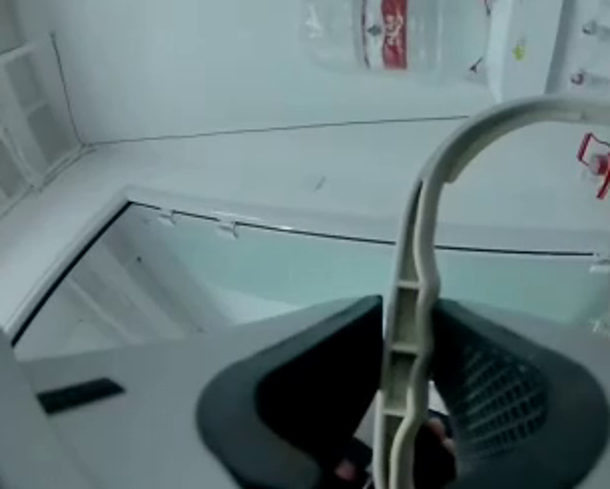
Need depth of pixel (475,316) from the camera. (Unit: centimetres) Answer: Close to 8.8 centimetres.
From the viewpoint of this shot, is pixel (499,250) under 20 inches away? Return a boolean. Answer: False
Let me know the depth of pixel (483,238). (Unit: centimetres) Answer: I'd estimate 83.4 centimetres.
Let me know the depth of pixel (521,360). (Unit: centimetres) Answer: The camera is 6.4 centimetres from pixel (521,360).
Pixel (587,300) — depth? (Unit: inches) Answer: Roughly 38.1 inches from the viewpoint.
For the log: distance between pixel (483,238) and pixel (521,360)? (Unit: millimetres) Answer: Close to 913 millimetres.
